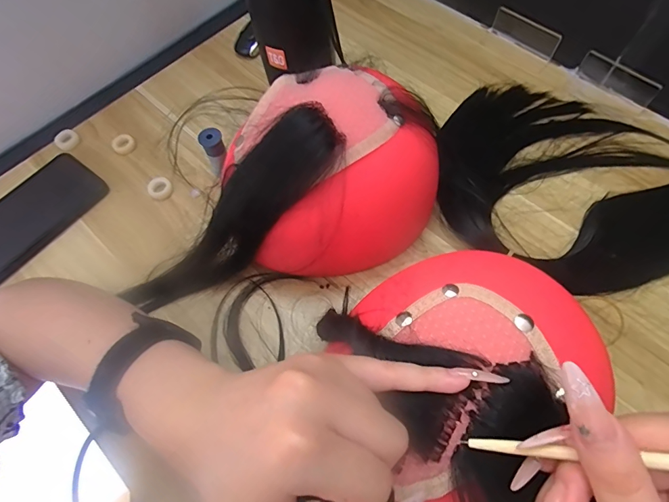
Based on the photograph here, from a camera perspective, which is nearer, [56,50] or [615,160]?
[56,50]

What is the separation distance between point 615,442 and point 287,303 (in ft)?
0.813

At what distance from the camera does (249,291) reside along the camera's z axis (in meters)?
0.351

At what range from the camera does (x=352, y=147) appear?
269 mm

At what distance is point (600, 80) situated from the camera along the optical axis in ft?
1.441

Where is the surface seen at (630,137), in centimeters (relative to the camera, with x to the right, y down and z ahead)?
(30.9, -11.9, 41.5)

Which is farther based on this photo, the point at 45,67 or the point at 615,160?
the point at 615,160

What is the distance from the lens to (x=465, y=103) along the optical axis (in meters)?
0.438

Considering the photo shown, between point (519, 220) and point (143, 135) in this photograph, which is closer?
point (519, 220)

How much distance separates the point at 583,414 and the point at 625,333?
0.229m

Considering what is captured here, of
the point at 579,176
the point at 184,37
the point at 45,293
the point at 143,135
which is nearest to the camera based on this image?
the point at 45,293

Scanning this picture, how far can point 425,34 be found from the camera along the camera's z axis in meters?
0.488

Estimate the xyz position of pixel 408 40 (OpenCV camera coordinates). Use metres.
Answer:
(0.090, -0.255, 0.477)

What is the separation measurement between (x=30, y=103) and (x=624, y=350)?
592mm

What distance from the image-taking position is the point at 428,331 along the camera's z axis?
0.705 ft

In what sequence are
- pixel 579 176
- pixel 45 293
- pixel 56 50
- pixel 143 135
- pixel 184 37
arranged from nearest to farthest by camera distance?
1. pixel 45 293
2. pixel 56 50
3. pixel 579 176
4. pixel 143 135
5. pixel 184 37

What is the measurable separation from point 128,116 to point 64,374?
301 millimetres

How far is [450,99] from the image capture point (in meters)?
0.440

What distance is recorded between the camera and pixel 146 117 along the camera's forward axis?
1.455 ft

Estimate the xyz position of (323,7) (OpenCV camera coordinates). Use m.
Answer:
(-0.009, -0.196, 0.315)

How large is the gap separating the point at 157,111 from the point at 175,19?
0.108 meters

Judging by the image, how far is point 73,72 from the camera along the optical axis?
15.45 inches

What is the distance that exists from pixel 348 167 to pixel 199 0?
34.0cm
